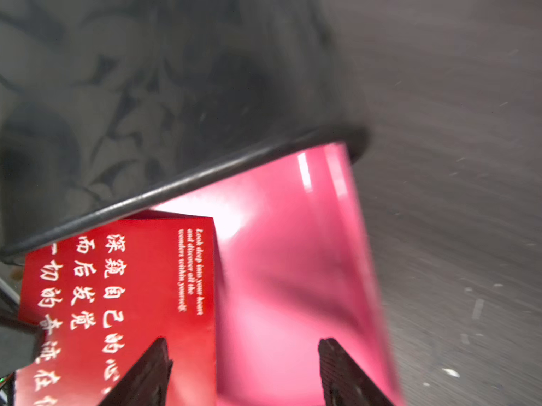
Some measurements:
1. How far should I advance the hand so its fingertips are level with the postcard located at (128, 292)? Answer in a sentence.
The approach-axis offset between the TCP and the postcard located at (128, 292) is 4.2 cm.
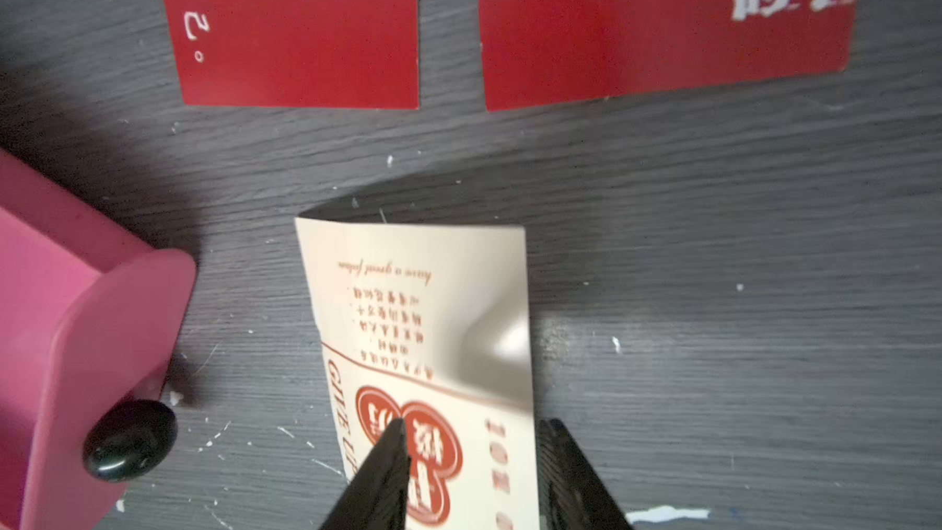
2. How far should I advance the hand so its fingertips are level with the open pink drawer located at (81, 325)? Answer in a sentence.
The approach-axis offset between the TCP and the open pink drawer located at (81, 325) is 3.1 cm.
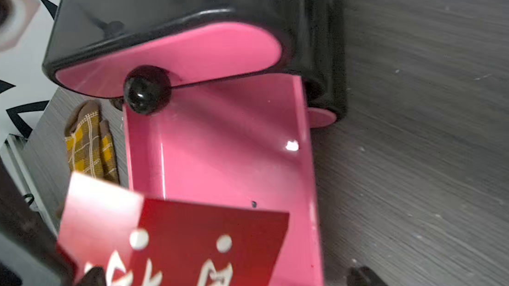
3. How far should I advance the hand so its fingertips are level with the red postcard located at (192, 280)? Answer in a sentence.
The approach-axis offset between the TCP and the red postcard located at (192, 280) is 2.0 cm.
